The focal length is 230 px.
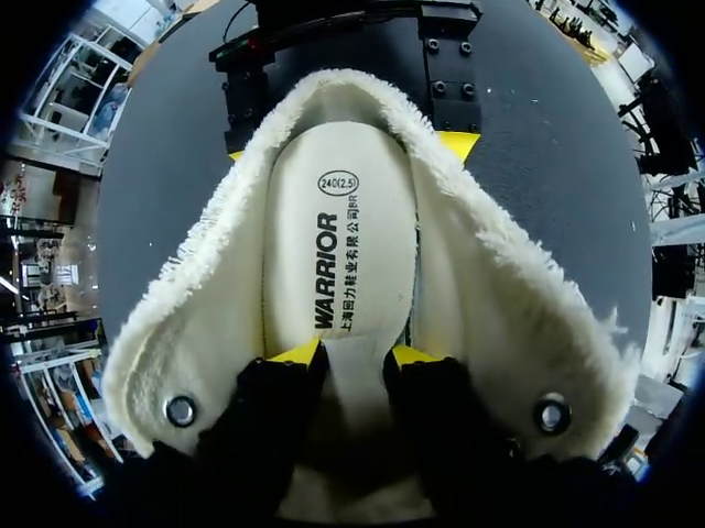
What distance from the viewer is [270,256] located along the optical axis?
0.096 metres

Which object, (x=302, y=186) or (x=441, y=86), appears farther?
(x=302, y=186)

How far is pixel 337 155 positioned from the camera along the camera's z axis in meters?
0.096

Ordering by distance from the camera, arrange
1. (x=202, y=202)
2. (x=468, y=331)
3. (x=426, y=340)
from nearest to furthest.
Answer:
(x=468, y=331)
(x=426, y=340)
(x=202, y=202)

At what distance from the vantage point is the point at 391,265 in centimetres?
9.5

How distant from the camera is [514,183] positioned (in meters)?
0.103

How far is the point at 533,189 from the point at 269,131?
0.138 m

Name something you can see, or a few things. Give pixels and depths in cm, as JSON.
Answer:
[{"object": "cream oval foam insole", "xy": [336, 253], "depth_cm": 9.6}]

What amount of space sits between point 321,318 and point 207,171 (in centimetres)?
13.0

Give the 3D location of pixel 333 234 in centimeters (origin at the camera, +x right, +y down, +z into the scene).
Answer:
(-0.9, -1.0, 9.6)

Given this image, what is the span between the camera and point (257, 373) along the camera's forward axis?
0.227 feet

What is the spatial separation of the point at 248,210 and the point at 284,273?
33 millimetres

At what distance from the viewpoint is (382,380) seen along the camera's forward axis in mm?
92

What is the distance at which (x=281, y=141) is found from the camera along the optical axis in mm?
80

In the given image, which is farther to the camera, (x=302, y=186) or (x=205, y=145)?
(x=205, y=145)

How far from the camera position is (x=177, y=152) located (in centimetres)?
14.0

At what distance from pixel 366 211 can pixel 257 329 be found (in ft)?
0.220

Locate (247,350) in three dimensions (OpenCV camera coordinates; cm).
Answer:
(-4.0, 3.4, 7.5)
